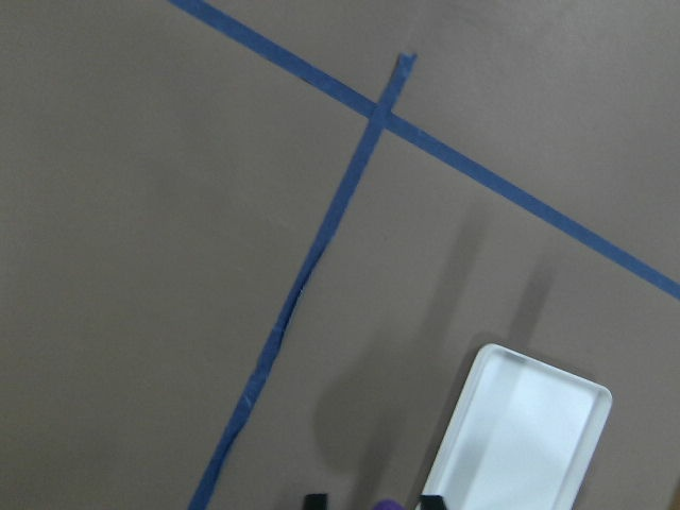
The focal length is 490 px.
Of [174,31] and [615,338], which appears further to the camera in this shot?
[615,338]

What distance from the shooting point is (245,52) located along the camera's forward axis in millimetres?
268

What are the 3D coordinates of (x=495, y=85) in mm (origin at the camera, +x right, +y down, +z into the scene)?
(96, -107, 306)

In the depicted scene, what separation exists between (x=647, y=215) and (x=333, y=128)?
0.230 m

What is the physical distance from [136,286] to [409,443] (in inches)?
7.46

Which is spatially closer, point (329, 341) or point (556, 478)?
point (329, 341)

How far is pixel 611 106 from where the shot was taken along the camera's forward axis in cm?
32.8

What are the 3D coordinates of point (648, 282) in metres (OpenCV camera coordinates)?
(0.217, 0.017, 0.348)

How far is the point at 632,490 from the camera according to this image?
0.360 m

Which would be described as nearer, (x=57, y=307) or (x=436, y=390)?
(x=57, y=307)

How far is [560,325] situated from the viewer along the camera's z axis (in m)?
0.333

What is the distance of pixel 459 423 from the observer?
12.52 inches

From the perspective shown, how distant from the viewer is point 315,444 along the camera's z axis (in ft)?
0.973

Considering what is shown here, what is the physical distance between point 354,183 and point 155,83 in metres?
0.119

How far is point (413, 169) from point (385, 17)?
3.48 inches

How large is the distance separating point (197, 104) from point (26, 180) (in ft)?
0.307

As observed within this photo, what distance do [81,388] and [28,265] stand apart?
70mm

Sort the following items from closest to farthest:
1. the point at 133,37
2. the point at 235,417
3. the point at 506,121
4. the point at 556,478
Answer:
the point at 133,37, the point at 235,417, the point at 506,121, the point at 556,478

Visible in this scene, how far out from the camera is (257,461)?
0.289 metres

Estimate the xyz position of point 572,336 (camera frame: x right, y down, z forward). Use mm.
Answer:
(157, 53, 336)

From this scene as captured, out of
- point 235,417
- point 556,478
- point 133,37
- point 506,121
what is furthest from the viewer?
point 556,478

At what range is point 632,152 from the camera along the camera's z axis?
335mm

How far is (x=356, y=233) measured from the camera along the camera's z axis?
0.958 ft
